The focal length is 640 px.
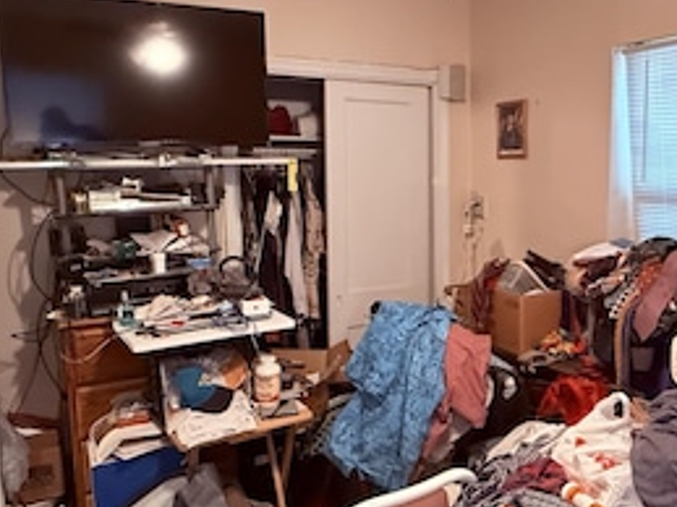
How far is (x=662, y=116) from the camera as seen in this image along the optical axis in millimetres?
2681

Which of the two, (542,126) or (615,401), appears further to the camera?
(542,126)

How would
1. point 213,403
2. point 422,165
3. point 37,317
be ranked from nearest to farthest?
point 213,403
point 37,317
point 422,165

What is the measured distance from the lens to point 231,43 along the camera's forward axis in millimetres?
2850

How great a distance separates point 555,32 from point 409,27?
2.82 feet

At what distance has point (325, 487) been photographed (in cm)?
287

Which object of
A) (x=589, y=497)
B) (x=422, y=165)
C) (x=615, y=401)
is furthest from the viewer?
(x=422, y=165)

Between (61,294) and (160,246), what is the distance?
16.7 inches

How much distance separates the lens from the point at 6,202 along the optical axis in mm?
2930

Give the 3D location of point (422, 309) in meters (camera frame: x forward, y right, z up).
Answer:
(2.56, 0.36, -0.23)

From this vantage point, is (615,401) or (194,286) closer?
(615,401)

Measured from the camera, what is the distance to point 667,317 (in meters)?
2.13

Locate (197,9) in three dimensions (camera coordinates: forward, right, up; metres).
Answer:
(2.79, -0.55, 1.01)

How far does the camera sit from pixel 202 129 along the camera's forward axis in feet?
9.29

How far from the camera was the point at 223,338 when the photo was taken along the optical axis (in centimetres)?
250

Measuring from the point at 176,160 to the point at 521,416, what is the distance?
179cm

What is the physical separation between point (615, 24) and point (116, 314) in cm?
248

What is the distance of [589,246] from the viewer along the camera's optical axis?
3001mm

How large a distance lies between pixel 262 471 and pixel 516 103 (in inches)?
89.1

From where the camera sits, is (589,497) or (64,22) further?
(64,22)

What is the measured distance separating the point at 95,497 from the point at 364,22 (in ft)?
8.42

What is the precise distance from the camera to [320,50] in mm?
3420

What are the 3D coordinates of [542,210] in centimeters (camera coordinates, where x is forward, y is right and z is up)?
(330, 111, 23)
